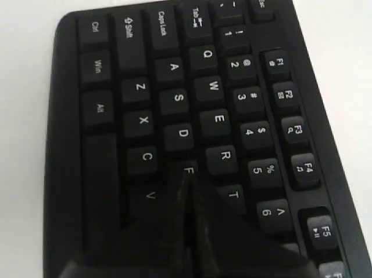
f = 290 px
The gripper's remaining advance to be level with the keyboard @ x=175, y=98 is 4.3cm.
